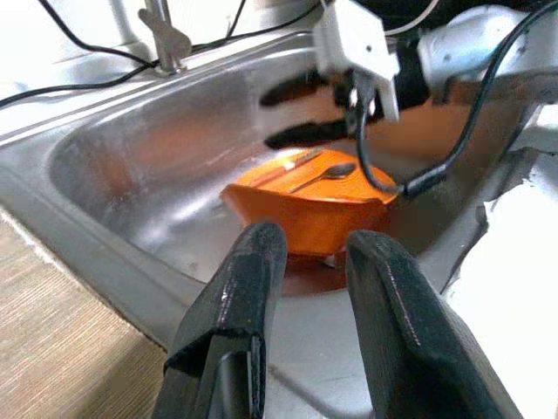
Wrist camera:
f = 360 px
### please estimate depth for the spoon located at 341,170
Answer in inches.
About 18.5 in.

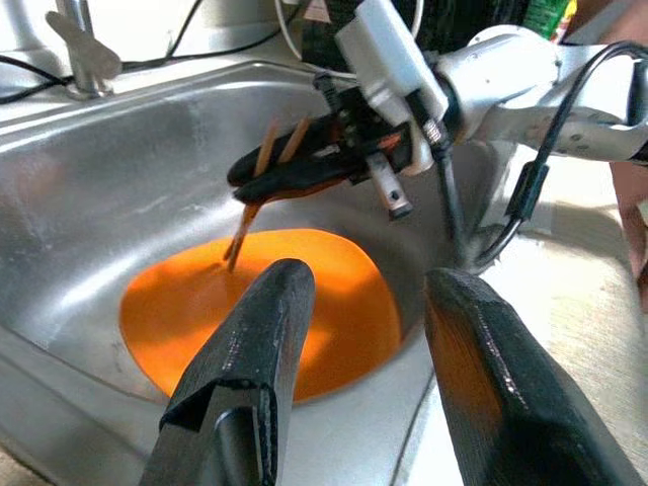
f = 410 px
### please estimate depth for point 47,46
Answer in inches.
About 16.6 in.

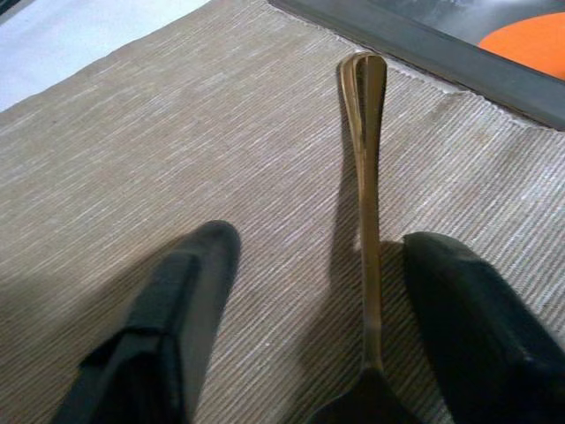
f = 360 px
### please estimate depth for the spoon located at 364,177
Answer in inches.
About 4.8 in.

